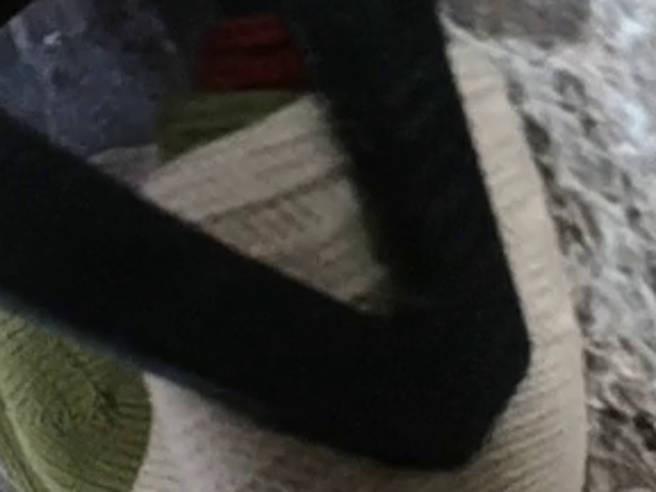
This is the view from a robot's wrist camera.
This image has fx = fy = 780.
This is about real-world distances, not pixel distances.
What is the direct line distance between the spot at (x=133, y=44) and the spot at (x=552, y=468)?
Roughly 79 mm
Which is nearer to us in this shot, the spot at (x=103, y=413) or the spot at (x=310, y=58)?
The spot at (x=310, y=58)
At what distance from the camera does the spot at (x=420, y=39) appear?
Roughly 64 mm
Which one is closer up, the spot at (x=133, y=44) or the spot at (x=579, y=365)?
The spot at (x=579, y=365)
